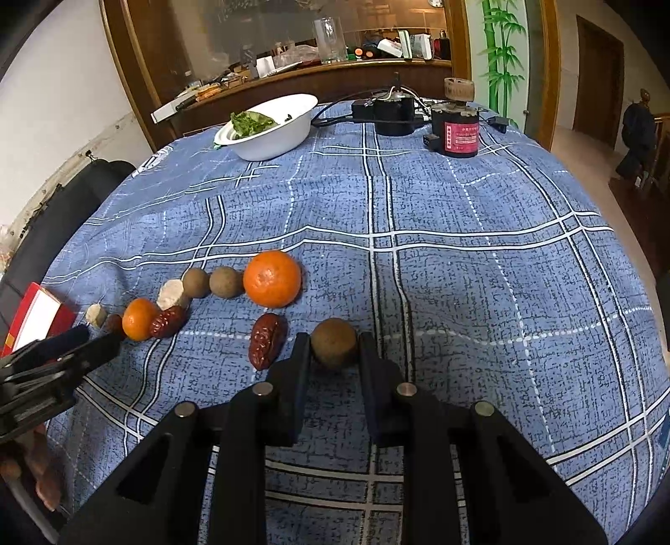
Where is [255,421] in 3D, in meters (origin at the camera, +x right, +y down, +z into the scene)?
(-0.021, 0.040, 0.062)

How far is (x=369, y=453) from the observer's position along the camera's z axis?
91 millimetres

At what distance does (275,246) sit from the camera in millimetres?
188

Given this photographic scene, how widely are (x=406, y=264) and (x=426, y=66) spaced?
1.898 ft

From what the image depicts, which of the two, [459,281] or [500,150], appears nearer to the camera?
[459,281]

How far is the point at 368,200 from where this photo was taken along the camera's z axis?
0.199 metres

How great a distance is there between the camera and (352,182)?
0.660ft

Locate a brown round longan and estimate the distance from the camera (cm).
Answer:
[334,343], 10.8 cm

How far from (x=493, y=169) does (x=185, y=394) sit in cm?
30.0

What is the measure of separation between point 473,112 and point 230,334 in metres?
0.295

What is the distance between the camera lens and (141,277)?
19.7 centimetres

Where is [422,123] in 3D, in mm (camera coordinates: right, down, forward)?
(120, -203, 283)

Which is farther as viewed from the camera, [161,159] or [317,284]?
[161,159]

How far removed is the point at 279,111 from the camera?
320 mm

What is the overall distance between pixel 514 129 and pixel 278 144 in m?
0.334

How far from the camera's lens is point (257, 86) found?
1.873 feet

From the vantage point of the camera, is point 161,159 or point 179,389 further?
point 161,159

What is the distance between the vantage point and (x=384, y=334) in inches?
4.82
